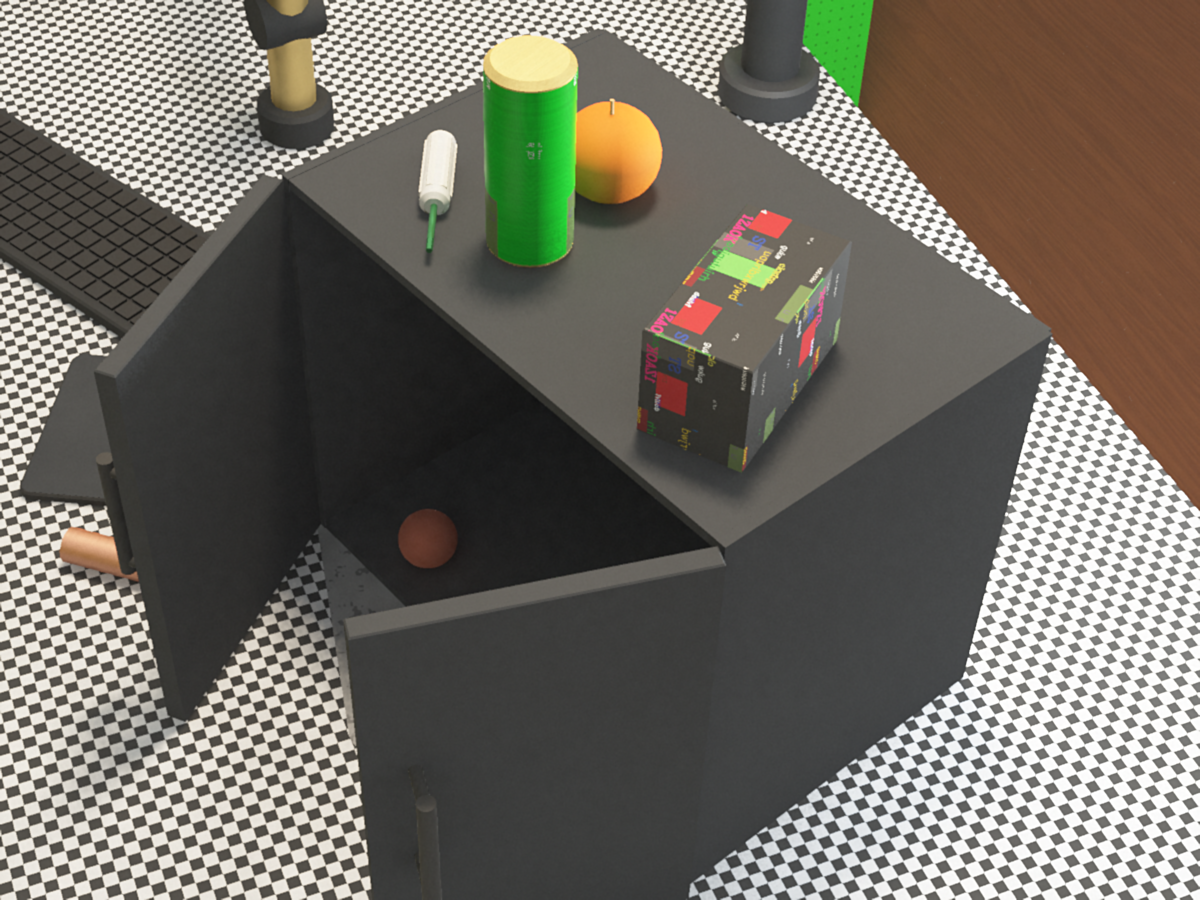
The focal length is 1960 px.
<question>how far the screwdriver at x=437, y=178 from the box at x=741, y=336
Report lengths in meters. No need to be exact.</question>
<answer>0.3 m</answer>
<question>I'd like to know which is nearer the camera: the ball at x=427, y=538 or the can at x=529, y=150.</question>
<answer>The can</answer>
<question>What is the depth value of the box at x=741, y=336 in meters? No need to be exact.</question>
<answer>1.0 m</answer>
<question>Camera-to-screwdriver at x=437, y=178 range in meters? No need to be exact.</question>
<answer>1.2 m</answer>
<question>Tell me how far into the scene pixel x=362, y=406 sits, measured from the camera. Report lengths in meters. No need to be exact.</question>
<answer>1.4 m</answer>
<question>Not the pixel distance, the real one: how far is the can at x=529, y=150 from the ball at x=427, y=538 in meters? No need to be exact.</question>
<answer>0.4 m</answer>
